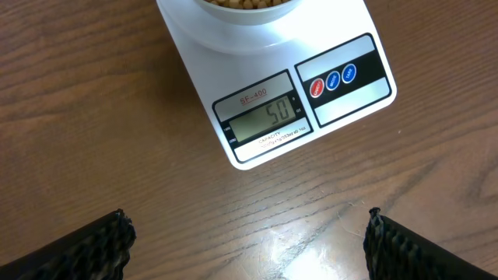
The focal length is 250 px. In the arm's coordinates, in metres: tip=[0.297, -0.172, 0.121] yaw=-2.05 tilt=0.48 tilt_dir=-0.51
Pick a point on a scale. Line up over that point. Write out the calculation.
Scale: at (341, 98)
Going straight down, the gripper lands at: (247, 181)
Offset right in the image ≈ 0.077 m
Offset up in the image ≈ 0.071 m
Image right, in the arm's axes = (cos(yaw), sin(yaw)) = (cos(-2.05), sin(-2.05)) = (-0.461, -0.887)
Image up, in the arm's axes = (-sin(yaw), cos(yaw)) = (0.887, -0.461)
Move = offset right * image right + offset up * image up = 0.077 * (-0.461, -0.887) + 0.071 * (0.887, -0.461) = (0.027, -0.101) m
New position = tip + move = (0.297, -0.172) + (0.027, -0.101) = (0.324, -0.273) m
Distance to move = sqrt(0.027^2 + (-0.101)^2) = 0.105 m
Lined up before moving (within 0.02 m)? 0.105 >= 0.02, so no
